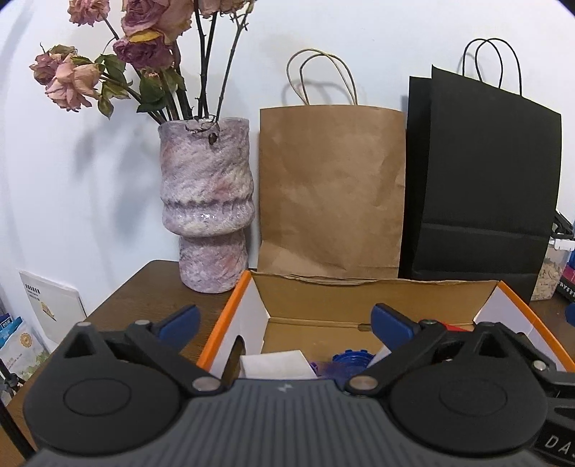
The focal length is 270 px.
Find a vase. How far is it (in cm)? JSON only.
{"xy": [206, 193], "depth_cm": 30.3}
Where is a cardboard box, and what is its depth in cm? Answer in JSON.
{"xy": [274, 313], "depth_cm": 31.1}
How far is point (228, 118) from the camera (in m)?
0.290
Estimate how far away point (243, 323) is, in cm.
24.0
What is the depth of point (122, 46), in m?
0.171
